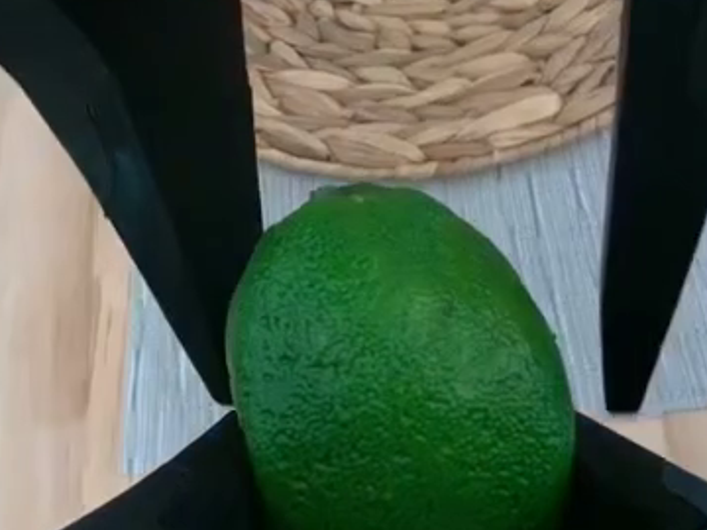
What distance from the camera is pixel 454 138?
0.304m

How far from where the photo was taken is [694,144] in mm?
70

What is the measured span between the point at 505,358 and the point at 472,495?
0.017 metres

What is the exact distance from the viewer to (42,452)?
11.68 inches

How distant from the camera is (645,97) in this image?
6.9 cm

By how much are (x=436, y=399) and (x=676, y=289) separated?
0.104 feet

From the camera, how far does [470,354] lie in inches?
3.03

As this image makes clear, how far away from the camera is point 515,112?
30.2 cm

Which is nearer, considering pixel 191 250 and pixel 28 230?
pixel 191 250

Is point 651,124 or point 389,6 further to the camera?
point 389,6

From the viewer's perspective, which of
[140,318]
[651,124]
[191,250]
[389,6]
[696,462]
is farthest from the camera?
[389,6]

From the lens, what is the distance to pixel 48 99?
3.46 inches

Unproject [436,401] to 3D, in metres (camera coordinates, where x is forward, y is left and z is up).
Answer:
(0.075, -0.010, -0.016)

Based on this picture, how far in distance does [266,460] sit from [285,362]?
0.040 feet

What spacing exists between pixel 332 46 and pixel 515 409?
294mm

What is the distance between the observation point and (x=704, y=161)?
2.79 inches

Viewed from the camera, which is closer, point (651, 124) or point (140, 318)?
point (651, 124)

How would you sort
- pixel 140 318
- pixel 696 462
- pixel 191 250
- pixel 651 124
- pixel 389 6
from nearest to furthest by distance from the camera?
1. pixel 651 124
2. pixel 191 250
3. pixel 696 462
4. pixel 140 318
5. pixel 389 6

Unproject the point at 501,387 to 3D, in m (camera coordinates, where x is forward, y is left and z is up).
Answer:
(0.076, -0.018, -0.015)

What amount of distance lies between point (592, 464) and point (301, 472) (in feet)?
0.114

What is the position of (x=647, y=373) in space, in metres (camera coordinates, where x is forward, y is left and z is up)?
(0.082, -0.038, -0.014)

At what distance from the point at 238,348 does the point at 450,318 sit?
0.028 metres

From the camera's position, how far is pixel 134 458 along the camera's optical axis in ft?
0.942
